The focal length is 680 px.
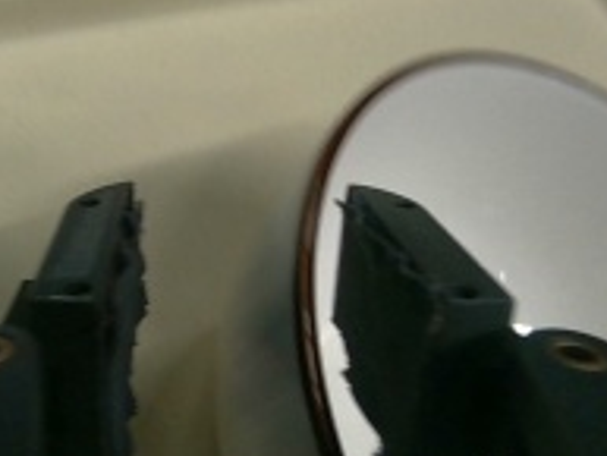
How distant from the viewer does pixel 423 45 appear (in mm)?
235

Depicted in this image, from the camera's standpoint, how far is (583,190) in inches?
7.54

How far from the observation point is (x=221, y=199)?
0.165 meters

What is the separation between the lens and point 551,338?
0.080 m

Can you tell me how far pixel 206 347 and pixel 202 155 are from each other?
0.158 ft

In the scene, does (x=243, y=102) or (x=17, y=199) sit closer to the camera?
(x=17, y=199)

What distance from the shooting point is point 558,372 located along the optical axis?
74 mm

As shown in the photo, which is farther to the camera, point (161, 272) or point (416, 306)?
point (161, 272)

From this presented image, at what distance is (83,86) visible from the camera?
6.09 inches

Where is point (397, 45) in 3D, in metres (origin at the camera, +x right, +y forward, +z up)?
(0.029, 0.227, 0.059)

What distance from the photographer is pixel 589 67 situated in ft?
0.952

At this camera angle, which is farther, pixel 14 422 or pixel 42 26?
pixel 42 26

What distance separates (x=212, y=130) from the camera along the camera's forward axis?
171 millimetres

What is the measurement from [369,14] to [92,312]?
176mm

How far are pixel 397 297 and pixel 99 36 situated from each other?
0.113 m

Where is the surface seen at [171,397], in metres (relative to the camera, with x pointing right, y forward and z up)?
(-0.027, 0.138, -0.035)

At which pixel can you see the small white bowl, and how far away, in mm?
[595, 316], 194 mm
